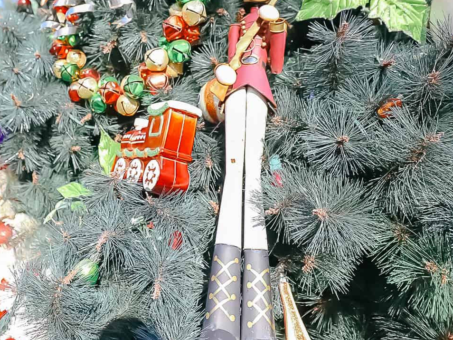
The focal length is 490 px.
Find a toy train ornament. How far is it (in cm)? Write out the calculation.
Pixel: (159, 148)
Opposite edges: (140, 182), (185, 103)
Apparent size = sqrt((185 - 140)^2 + (182 - 103)^2) = 91 px
Physical size: about 16.8 cm
Depth = focal length * physical size / apparent size = 490 * 16.8 / 91 = 90.5 cm
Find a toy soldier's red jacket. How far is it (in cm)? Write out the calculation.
Pixel: (259, 53)
Opposite edges: (258, 7), (269, 104)
Apparent size = sqrt((269 - 258)^2 + (104 - 7)^2) = 98 px
Physical size: about 18.2 cm
Depth = focal length * physical size / apparent size = 490 * 18.2 / 98 = 91.0 cm
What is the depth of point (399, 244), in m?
0.768
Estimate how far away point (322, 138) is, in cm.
79.3
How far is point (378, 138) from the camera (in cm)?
76.2
